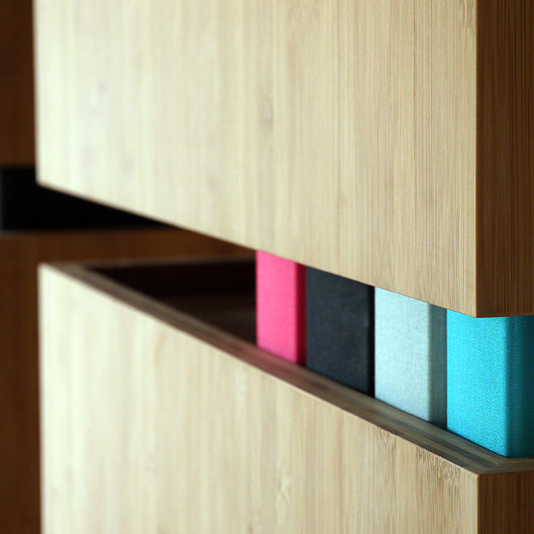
**Question:** The pink book at 281,306 closer than 3 m to the lens?
**Answer:** yes

**Question:** Estimate the distance between the camera and the black book at 340,329. I need it in meters.
**Answer:** roughly 1.140 m

**Question:** What's the straight distance from the black book at 340,329 over to point 442,386? I need it in meters.
**Answer:** roughly 0.122 m

**Question:** How far is the light blue book at 411,356 from where the picture was taken? I need it in meters.
**Answer:** roughly 1.052 m

**Question:** What's the camera's distance to point 274,222? I need it in meters.
**Answer:** roughly 1.137 m

